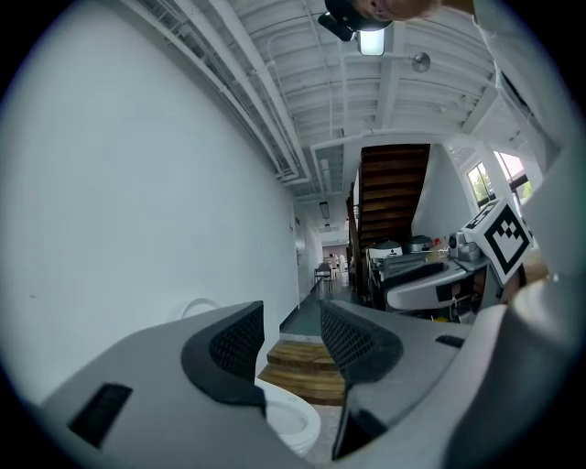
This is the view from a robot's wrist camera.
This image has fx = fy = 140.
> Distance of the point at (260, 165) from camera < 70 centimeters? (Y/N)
N.
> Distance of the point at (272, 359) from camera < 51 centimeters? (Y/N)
N.
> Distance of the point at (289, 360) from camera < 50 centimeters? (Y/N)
N.
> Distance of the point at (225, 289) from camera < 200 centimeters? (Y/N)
Y.
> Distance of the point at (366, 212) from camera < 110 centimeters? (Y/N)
N.
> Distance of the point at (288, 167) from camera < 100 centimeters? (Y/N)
N.
